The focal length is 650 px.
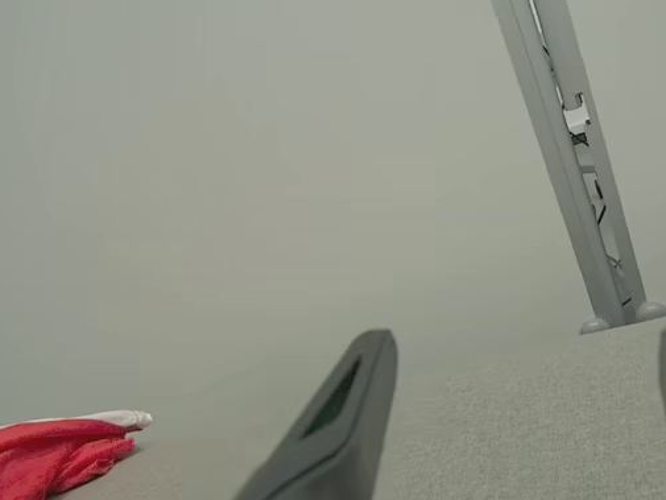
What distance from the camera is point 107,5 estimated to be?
783 millimetres

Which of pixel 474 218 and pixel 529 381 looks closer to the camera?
pixel 529 381

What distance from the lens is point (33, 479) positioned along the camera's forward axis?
59.2 centimetres

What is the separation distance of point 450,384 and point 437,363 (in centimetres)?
34.3

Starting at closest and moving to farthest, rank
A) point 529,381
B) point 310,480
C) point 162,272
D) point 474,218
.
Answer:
point 310,480
point 529,381
point 474,218
point 162,272

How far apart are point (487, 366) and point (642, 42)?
0.366 m

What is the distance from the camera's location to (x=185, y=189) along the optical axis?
84.2cm

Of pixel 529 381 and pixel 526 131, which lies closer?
pixel 529 381

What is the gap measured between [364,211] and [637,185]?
31.0 cm

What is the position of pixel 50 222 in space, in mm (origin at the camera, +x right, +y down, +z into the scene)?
(-342, -35, 933)

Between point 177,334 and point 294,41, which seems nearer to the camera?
point 294,41

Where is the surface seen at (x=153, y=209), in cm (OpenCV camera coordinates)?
(-20.8, -5.0, 87.0)

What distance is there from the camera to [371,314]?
813 millimetres

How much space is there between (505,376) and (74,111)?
63.2 cm

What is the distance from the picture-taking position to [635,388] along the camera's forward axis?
0.353 metres

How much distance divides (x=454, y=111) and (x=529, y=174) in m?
0.105

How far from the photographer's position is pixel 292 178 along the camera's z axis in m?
0.783

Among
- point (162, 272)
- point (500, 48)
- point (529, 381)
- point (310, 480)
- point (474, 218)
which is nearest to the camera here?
point (310, 480)

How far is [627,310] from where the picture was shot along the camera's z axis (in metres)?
0.701

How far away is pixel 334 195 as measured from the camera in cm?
77.2

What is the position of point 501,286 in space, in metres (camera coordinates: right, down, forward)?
(0.191, 0.044, 0.737)

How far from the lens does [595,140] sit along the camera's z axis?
641 millimetres

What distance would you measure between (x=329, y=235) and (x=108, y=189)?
27.8 centimetres
